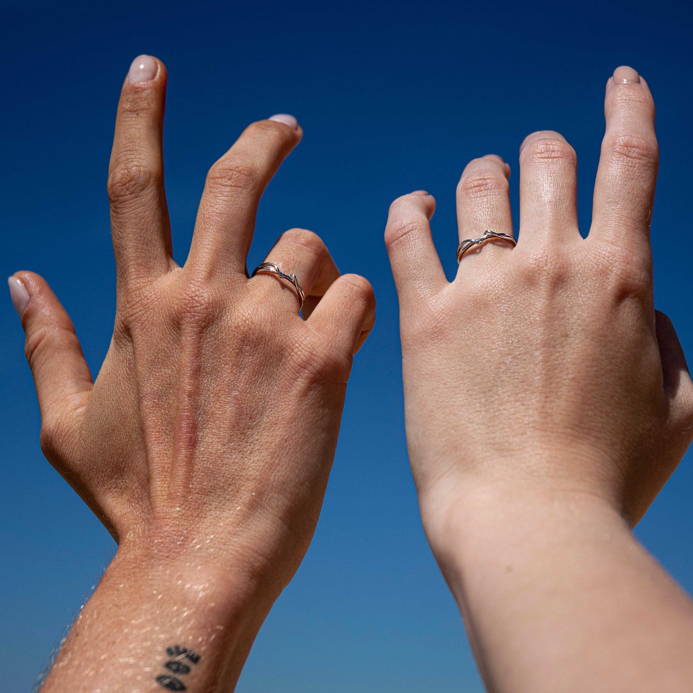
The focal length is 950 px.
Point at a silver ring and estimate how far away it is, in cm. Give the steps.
Location: (481, 240)
Opposite edges: (457, 249), (509, 234)
Apparent span = √((509 - 457)² + (249 - 234)²) = 54 px
True span ≈ 1.9 cm
Distance from the camera = focal length × true span / apparent span = 950 × 1.9 / 54 = 33.4 cm
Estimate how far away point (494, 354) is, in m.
0.301
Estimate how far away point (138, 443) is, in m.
0.360
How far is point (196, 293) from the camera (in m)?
0.364
